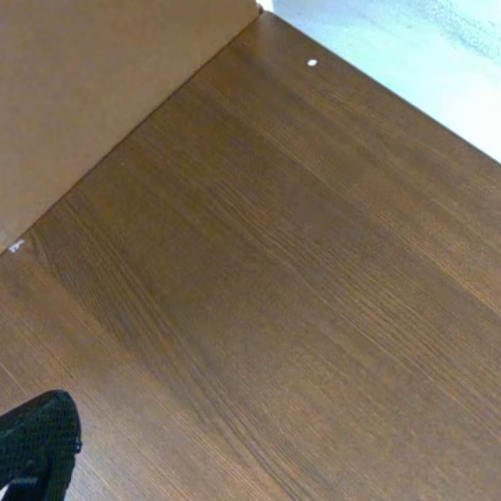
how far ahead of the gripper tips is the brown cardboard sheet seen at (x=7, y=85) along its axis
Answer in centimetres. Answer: 34.5
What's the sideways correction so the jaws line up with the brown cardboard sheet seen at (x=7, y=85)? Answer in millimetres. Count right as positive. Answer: -261
